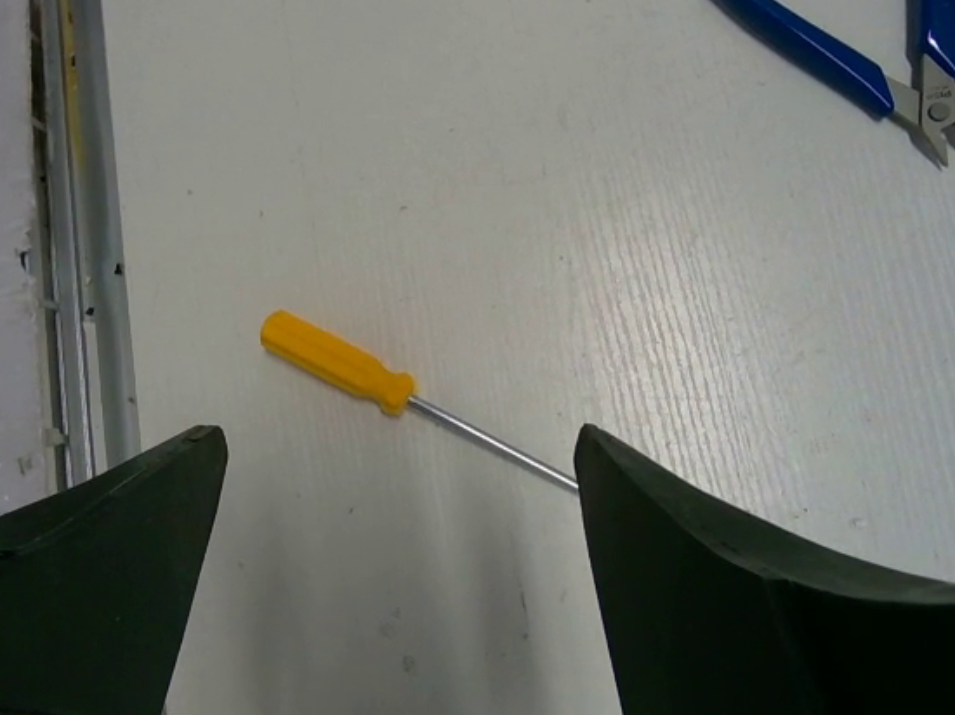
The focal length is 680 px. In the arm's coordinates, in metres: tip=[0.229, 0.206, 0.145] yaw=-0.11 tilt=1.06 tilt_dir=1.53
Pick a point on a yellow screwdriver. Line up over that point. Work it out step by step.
Yellow screwdriver: at (290, 337)
Spot straight below the gripper: (456, 464)
Error right in the image ≈ -0.067 m
Error up in the image ≈ 0.051 m
Image right, in the arm's axes = (cos(yaw), sin(yaw)) = (cos(-0.11), sin(-0.11)) = (0.994, -0.110)
Image up, in the arm's axes = (-sin(yaw), cos(yaw)) = (0.110, 0.994)
Move = error right · image right + error up · image up = -0.067 · (0.994, -0.110) + 0.051 · (0.110, 0.994) = (-0.061, 0.058) m
Target = tip + move = (0.229, 0.206) + (-0.061, 0.058) = (0.168, 0.264) m
Length of the move = √((-0.061)² + 0.058²) = 0.084 m
Lined up to begin with (within 0.02 m)? 0.084 ≥ 0.02, so no
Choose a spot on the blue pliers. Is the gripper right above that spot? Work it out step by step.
Blue pliers: at (926, 108)
Spot straight below the gripper: (456, 464)
Error right in the image ≈ 0.186 m
Error up in the image ≈ 0.136 m
Image right, in the arm's axes = (cos(yaw), sin(yaw)) = (cos(-0.11), sin(-0.11)) = (0.994, -0.110)
Image up, in the arm's axes = (-sin(yaw), cos(yaw)) = (0.110, 0.994)
Move = error right · image right + error up · image up = 0.186 · (0.994, -0.110) + 0.136 · (0.110, 0.994) = (0.200, 0.115) m
Target = tip + move = (0.229, 0.206) + (0.200, 0.115) = (0.429, 0.321) m
Length of the move = √(0.200² + 0.115²) = 0.231 m
Lined up (within 0.02 m)? 0.231 ≥ 0.02, so no
